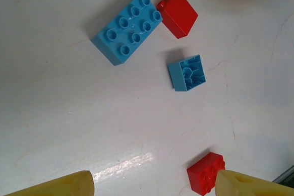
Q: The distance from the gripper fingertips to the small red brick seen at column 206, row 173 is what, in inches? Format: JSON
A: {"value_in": 6.5}
